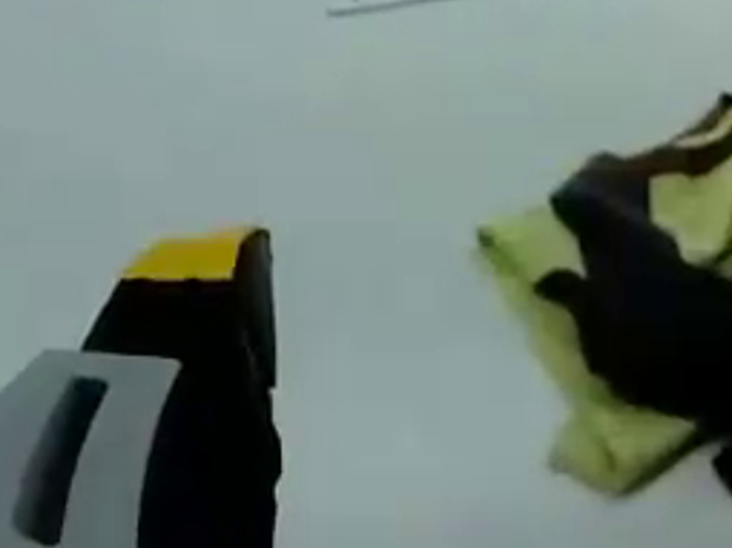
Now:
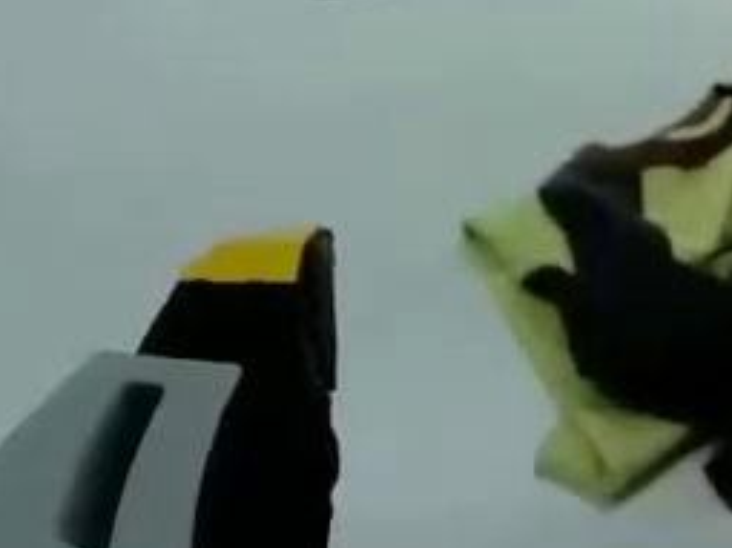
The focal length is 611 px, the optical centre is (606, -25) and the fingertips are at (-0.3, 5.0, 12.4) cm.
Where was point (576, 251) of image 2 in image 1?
[587, 255]
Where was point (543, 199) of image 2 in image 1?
[555, 206]
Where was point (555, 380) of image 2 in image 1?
[567, 379]
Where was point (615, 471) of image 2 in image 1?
[625, 466]
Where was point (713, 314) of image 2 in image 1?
[720, 313]
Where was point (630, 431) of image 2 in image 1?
[639, 427]
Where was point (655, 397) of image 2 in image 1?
[664, 394]
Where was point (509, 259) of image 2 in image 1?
[522, 264]
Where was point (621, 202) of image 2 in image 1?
[631, 208]
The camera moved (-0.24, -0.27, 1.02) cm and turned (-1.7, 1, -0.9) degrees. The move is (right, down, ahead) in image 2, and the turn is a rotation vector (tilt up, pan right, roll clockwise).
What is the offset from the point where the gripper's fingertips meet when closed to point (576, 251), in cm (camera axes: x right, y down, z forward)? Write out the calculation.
Same point in image 1: (587, 255)
Lens distortion: too large to triangulate
Depth: about 25.9 cm
Right of the camera: about -1.4 cm
Down from the camera: about 12.6 cm
From the fingertips = (right, down, depth) - fingertips = (-1.4, 12.6, 25.9) - (-0.3, 5.0, 12.4) = (-1.1, 7.6, 13.5) cm
Between the fingers? no
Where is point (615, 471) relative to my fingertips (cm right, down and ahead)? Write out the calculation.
Same point in image 1: (625, 466)
Lens distortion: too large to triangulate
Depth: about 16.9 cm
Right of the camera: about 0.3 cm
Down from the camera: about 18.3 cm
From the fingertips = (right, down, depth) - fingertips = (0.3, 18.3, 16.9) - (-0.3, 5.0, 12.4) = (0.6, 13.3, 4.5) cm
Between the fingers? no
